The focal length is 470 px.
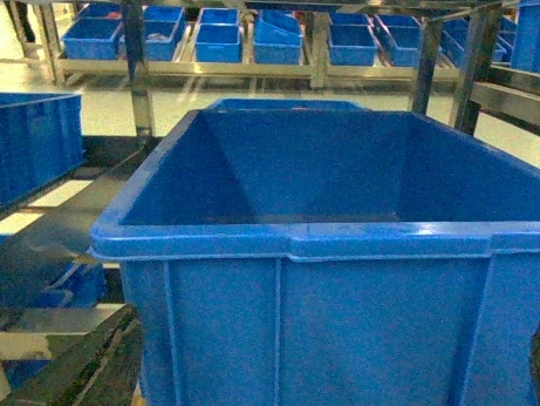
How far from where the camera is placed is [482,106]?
103.8 centimetres

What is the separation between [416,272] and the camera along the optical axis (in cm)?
28.6

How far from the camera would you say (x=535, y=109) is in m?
0.786

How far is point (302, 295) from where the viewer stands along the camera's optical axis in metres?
0.290

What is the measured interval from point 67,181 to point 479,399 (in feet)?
3.245

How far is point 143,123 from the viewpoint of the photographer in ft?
3.694

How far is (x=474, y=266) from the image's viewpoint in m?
0.286

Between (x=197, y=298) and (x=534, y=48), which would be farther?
(x=534, y=48)

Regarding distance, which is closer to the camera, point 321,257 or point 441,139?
point 321,257

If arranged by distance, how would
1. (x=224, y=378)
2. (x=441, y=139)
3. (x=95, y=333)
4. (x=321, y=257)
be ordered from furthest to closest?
(x=441, y=139) → (x=224, y=378) → (x=321, y=257) → (x=95, y=333)

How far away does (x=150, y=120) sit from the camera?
1.126 m

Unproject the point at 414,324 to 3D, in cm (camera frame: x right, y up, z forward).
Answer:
(9.5, -8.1, 30.4)

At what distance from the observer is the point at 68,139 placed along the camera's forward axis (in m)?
1.076

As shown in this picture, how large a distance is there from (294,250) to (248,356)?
89 millimetres

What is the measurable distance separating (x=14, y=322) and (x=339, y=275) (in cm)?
37.6

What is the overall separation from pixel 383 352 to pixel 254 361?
0.286 ft

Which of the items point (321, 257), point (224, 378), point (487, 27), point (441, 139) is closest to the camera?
point (321, 257)

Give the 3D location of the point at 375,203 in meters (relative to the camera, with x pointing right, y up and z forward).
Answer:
(0.174, -0.002, 0.768)

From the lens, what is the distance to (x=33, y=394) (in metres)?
0.073

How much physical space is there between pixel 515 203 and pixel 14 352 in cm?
51.4

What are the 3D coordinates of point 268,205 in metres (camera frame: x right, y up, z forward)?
(-0.001, -0.005, 0.762)

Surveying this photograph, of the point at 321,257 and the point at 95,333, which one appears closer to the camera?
the point at 95,333

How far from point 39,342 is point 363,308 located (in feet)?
1.152
